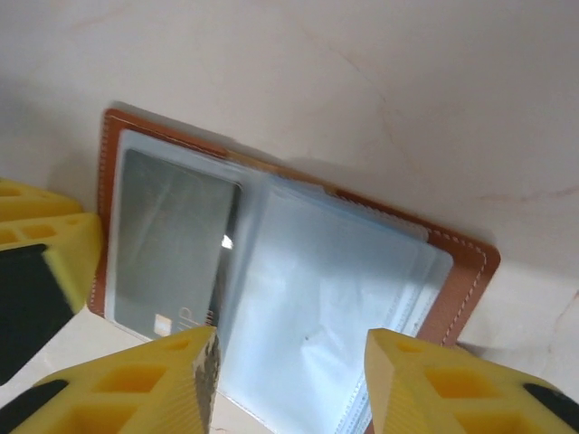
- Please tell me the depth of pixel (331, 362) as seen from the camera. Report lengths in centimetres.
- Around 13.2 centimetres.
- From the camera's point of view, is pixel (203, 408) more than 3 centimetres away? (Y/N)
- Y.
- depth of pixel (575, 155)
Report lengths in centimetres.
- Around 10.5 centimetres.
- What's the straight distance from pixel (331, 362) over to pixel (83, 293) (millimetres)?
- Around 105 millimetres.
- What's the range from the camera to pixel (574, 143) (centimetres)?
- Around 10.4 centimetres.
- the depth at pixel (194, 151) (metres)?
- Around 0.137 metres.
